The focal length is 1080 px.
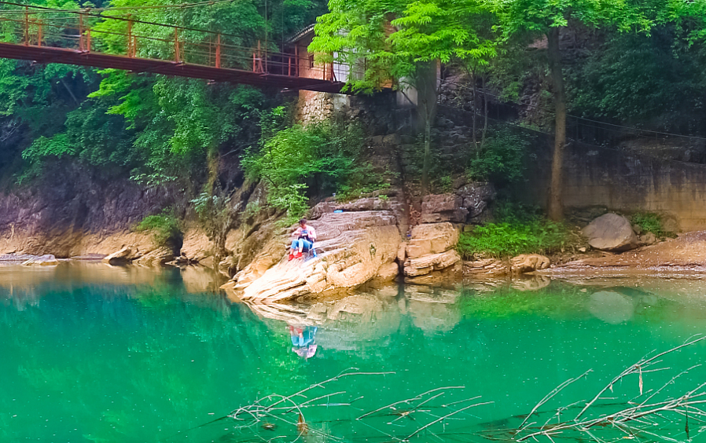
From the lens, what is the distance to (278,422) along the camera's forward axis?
9191mm

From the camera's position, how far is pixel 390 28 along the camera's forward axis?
68.1 ft

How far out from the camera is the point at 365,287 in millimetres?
18309

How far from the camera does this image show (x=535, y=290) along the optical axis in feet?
55.6

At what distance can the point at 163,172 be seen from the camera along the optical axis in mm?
25884

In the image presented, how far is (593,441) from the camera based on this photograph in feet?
26.2

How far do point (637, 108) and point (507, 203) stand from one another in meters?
3.60

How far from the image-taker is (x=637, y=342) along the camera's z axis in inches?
465

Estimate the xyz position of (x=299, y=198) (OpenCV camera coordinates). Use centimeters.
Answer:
(-96, -45, 2035)

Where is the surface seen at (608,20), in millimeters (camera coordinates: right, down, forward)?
(4522, -3548, 18497)

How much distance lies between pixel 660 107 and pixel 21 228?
1707 centimetres

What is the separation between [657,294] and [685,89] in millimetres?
7344

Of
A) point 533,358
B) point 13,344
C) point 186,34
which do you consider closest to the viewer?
point 533,358

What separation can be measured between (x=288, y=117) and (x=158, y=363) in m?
11.5

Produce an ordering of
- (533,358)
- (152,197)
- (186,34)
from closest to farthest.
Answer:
(533,358), (186,34), (152,197)

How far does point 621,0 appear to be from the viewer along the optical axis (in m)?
18.0

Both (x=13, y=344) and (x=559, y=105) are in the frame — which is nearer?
(x=13, y=344)

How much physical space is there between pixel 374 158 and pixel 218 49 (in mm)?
3692

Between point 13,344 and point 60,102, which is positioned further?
point 60,102

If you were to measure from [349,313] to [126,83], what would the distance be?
12428 millimetres

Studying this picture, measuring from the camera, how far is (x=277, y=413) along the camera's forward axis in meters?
9.40

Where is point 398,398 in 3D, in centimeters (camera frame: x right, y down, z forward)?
(42, 157, 976)

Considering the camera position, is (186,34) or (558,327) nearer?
(558,327)
